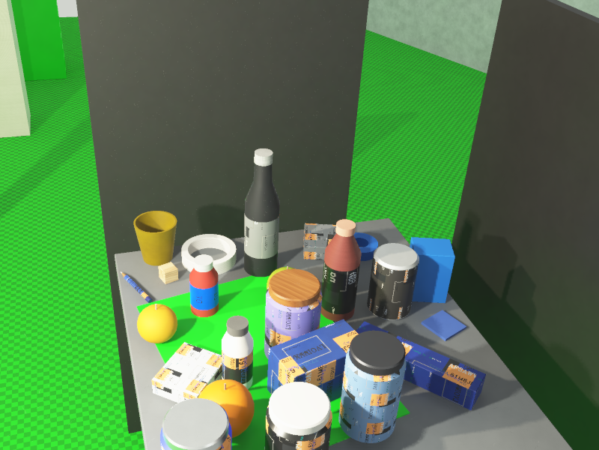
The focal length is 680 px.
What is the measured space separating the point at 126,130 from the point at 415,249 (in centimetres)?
64.3

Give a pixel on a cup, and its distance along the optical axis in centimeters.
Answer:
[156, 243], 119.1 centimeters

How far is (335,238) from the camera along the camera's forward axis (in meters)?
1.06

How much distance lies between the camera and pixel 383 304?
1.11m

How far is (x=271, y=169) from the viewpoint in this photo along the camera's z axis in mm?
1122

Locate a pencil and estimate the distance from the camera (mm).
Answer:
(137, 288), 1153 mm

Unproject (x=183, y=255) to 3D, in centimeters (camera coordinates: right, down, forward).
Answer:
(-20.7, 5.4, 121.6)

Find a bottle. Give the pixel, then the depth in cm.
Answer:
(341, 273), 106.8 cm

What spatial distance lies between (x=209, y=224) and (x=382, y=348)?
0.78 metres

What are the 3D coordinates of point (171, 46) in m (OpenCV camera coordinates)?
(-0.249, -0.345, 1.322)

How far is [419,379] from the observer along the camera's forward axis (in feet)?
3.27

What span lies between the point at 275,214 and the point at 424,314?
30.2cm

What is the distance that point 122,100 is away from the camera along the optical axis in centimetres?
134.8

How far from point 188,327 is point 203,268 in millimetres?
100

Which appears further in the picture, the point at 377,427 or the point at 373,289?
the point at 373,289

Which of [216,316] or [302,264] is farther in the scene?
[302,264]

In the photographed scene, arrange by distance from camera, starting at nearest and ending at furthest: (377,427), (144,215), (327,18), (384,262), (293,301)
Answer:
(377,427) → (293,301) → (384,262) → (144,215) → (327,18)

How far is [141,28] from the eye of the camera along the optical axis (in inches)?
50.63

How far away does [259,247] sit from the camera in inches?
46.32

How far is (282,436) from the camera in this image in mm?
809
